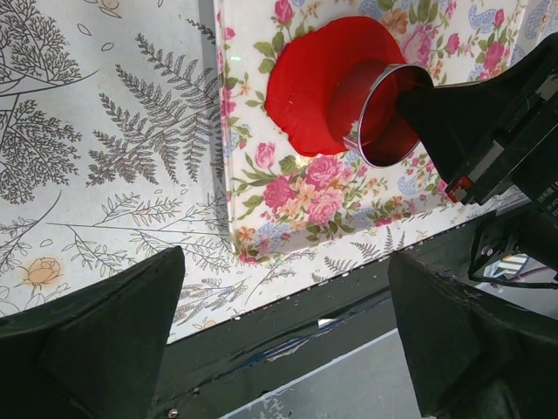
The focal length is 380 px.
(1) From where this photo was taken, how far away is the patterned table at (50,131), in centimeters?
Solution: 20.3
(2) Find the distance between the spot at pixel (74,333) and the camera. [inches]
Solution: 3.0
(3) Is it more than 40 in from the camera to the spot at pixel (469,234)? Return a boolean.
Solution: false
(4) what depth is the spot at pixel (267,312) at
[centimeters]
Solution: 34.2
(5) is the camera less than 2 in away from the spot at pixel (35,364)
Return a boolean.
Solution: false
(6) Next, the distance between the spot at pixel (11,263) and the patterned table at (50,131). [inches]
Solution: 3.3
